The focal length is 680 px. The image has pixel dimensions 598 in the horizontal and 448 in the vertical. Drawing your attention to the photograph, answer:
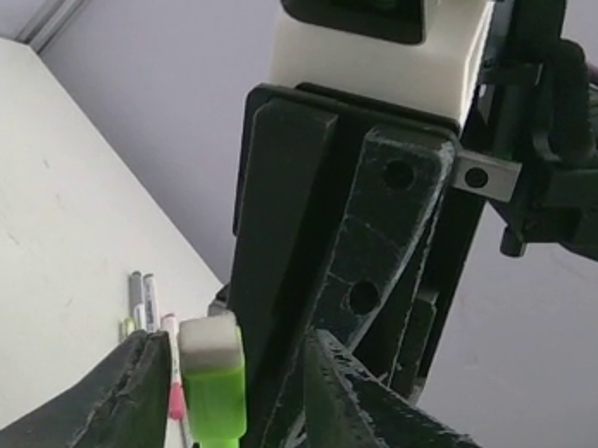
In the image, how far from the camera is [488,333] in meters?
0.761

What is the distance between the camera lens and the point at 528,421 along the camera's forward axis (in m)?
0.756

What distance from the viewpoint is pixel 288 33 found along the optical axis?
0.640 ft

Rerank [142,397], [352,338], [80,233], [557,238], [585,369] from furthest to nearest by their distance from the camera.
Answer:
1. [585,369]
2. [80,233]
3. [557,238]
4. [352,338]
5. [142,397]

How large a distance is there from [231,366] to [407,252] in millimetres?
63

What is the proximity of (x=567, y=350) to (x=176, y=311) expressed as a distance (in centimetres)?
41.9

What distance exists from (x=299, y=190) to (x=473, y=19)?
0.063 metres

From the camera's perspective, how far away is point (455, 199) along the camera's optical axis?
8.16 inches

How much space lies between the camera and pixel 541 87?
0.824 feet

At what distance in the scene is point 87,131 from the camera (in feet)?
2.590

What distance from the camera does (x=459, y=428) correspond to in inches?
30.48

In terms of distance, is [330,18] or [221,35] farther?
[221,35]

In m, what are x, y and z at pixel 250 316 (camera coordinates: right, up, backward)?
(-0.013, -0.025, -0.183)

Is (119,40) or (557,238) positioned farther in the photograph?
(119,40)

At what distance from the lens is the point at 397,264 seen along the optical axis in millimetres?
177

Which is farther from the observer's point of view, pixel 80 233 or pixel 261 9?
pixel 261 9

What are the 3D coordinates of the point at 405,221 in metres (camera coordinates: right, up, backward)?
(0.027, 0.000, -0.175)

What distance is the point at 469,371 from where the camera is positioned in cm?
76.8

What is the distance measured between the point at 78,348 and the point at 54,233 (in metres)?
0.131

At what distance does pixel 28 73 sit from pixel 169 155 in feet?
0.628

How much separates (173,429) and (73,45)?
56.4 centimetres

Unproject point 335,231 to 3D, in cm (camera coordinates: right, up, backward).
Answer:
(0.9, -0.2, -18.5)

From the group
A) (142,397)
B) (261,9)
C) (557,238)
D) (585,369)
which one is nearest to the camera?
(142,397)
